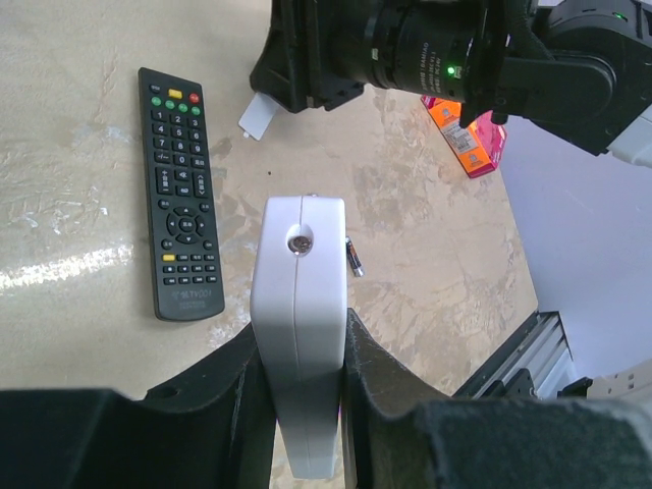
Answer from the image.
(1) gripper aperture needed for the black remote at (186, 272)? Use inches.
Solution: Maybe 1.7 in.
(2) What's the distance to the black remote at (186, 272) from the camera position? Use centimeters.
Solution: I'd estimate 26.8 cm.
